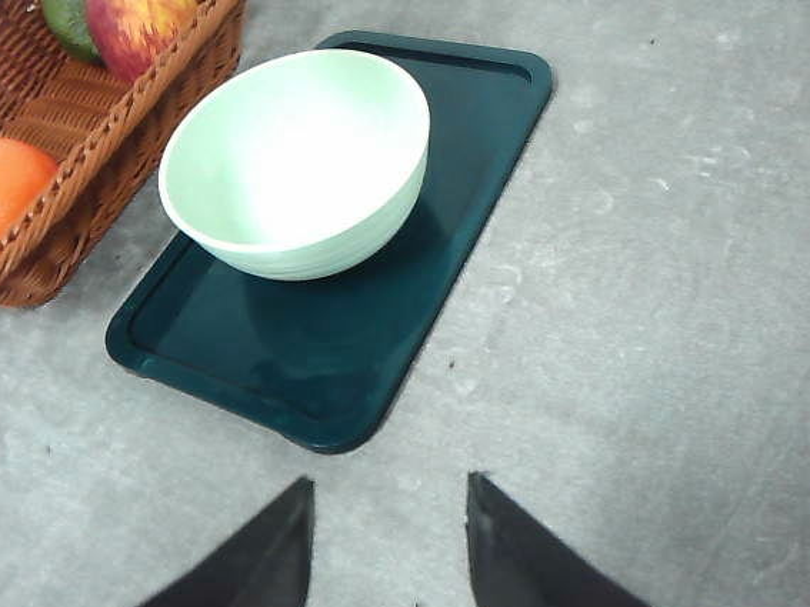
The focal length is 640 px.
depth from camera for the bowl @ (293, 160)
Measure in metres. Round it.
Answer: 0.36m
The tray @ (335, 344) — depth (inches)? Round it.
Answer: 13in
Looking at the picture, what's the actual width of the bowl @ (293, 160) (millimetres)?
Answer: 132mm
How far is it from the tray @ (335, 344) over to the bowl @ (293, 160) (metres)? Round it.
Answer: 0.12m
